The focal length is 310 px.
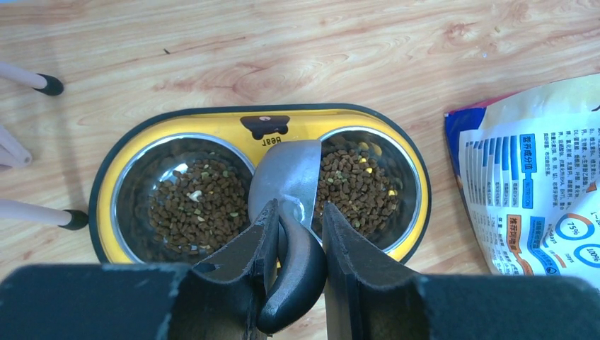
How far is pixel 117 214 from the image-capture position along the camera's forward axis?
27.5 centimetres

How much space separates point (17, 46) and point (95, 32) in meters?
0.076

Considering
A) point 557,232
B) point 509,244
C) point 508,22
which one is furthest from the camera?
point 508,22

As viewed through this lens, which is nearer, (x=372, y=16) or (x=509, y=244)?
(x=509, y=244)

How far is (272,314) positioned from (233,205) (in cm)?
24.3

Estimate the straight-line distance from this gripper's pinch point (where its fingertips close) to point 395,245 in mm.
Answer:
201

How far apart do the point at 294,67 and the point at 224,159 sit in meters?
0.146

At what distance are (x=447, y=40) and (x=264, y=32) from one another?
0.251 meters

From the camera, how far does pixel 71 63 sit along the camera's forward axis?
328mm

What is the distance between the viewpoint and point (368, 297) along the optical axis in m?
0.054

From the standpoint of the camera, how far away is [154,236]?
305 millimetres

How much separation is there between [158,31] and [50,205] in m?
0.220

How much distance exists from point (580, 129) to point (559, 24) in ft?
1.110

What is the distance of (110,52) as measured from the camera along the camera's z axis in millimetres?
337

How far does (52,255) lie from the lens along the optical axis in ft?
0.985

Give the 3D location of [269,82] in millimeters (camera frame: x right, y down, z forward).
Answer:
(-43, -108, 365)

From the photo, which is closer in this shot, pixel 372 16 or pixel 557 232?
pixel 557 232

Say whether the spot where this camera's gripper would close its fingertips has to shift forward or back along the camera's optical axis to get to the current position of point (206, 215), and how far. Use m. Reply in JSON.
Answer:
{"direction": "forward", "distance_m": 0.158}

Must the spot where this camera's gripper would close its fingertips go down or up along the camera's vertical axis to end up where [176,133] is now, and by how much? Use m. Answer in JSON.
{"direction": "up", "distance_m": 0.055}

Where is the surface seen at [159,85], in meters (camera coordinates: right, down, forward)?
(-0.164, -0.098, 0.341)

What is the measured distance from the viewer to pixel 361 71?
38.9 cm

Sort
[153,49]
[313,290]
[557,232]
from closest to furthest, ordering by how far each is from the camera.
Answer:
[313,290], [557,232], [153,49]

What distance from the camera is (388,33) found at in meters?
0.404

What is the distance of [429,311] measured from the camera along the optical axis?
36 millimetres

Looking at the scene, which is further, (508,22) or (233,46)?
(508,22)

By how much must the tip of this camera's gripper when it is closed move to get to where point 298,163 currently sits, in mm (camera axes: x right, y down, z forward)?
(-3, -23, 34)

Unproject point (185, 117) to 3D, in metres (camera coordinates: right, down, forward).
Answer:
(-0.123, -0.056, 0.313)
